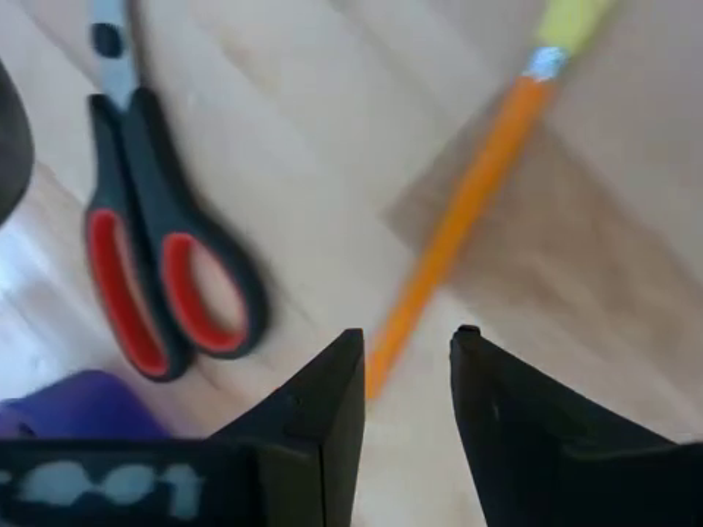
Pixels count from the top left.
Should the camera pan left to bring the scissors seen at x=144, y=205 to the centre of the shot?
Yes.
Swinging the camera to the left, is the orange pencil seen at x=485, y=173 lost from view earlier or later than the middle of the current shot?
Earlier.
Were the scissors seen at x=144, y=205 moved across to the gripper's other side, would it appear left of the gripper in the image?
No.
